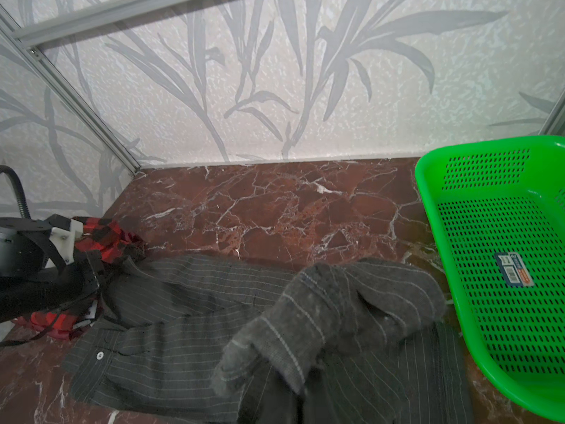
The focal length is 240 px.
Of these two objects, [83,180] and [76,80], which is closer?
[76,80]

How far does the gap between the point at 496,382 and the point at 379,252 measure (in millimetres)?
240

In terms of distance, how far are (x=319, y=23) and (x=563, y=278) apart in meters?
0.58

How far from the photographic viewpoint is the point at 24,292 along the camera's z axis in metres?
0.34

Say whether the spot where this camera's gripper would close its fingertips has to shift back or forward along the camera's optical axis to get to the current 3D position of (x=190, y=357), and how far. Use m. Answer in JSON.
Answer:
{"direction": "forward", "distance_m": 0.315}

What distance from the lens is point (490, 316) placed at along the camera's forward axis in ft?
1.09

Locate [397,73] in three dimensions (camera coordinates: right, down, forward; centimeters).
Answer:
(24.2, -27.1, 48.6)

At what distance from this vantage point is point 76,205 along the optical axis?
2.554 feet

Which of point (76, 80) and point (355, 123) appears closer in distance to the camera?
point (355, 123)

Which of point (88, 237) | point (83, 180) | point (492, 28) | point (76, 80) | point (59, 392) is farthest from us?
point (83, 180)

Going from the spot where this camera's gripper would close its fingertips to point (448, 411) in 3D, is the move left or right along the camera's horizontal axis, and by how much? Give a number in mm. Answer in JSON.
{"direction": "right", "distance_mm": 205}

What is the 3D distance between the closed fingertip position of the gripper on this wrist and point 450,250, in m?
0.32

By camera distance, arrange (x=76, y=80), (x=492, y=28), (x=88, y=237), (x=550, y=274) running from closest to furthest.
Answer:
(x=550, y=274)
(x=492, y=28)
(x=88, y=237)
(x=76, y=80)

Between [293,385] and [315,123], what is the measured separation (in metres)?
0.61

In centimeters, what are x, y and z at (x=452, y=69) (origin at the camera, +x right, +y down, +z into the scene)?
(33.8, -26.4, 45.4)

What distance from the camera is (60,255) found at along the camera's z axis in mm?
400

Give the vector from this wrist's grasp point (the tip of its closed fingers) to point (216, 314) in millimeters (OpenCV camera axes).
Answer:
(-125, 127, 358)

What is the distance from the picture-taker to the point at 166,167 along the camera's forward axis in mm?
846

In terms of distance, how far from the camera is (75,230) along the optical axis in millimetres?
455

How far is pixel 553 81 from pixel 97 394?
967 mm

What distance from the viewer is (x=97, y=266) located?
42.9 cm

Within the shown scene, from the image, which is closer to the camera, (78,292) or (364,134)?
(78,292)

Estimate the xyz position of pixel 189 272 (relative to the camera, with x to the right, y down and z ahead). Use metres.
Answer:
(-0.195, 0.121, 0.520)

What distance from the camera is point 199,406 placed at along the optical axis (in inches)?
14.62

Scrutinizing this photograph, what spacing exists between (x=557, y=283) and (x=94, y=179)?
45.54 inches

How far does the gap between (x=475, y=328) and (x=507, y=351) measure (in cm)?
11.0

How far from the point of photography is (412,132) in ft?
1.86
